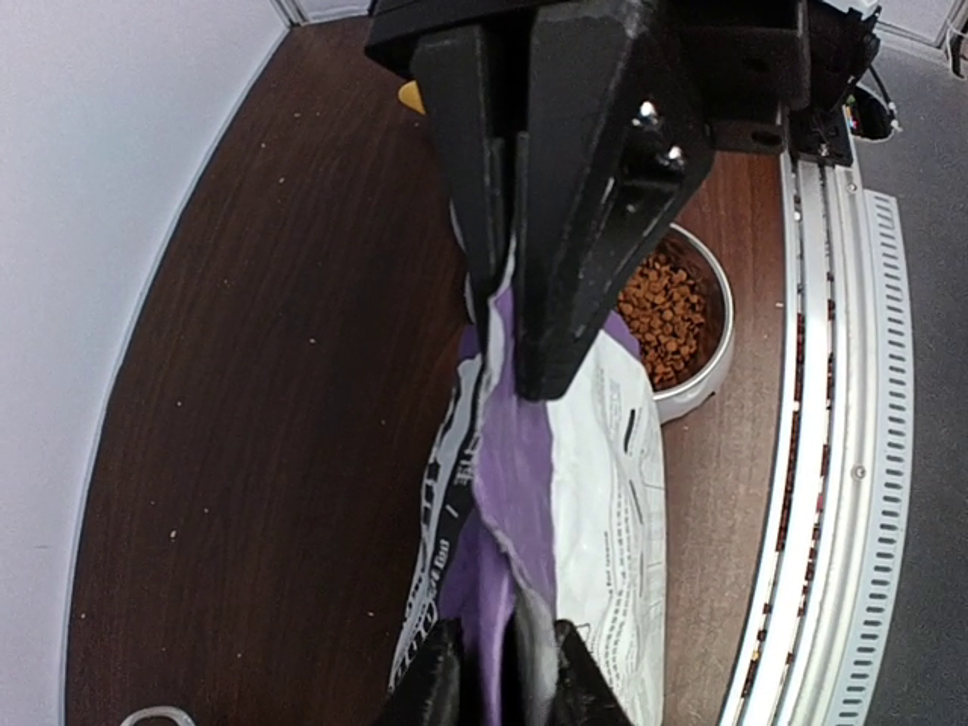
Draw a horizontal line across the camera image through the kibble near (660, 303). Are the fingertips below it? Yes.
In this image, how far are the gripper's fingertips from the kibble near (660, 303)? About 30.9 cm.
